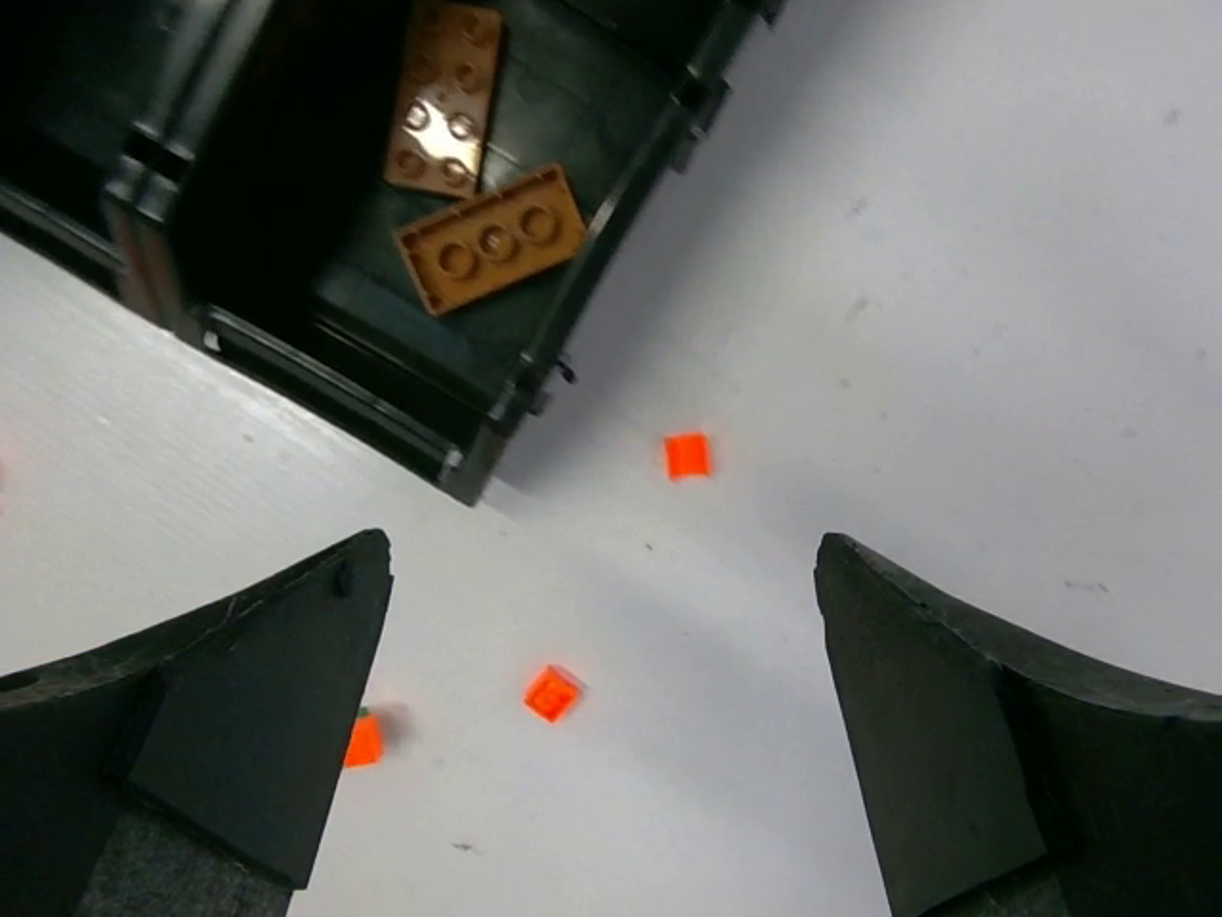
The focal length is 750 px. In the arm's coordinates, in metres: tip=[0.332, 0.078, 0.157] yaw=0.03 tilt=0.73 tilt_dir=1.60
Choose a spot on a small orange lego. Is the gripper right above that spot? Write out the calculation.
Small orange lego: pixel (554, 692)
Going straight down, the gripper lands at: (615, 447)
Gap right in the picture ≈ -0.024 m
Gap up in the picture ≈ -0.100 m
Picture right, in the arm's axes = (cos(yaw), sin(yaw)) = (cos(0.03), sin(0.03)) = (1.000, 0.030)
Picture up, in the arm's axes = (-sin(yaw), cos(yaw)) = (-0.030, 1.000)
Move = gap right · picture right + gap up · picture up = -0.024 · (1.000, 0.030) + (-0.100) · (-0.030, 1.000) = (-0.021, -0.101) m
New position = tip + move = (0.332, 0.078) + (-0.021, -0.101) = (0.311, -0.023) m
Length of the move = √((-0.021)² + (-0.101)²) = 0.103 m
Lined up (within 0.02 m)? 0.103 ≥ 0.02, so no
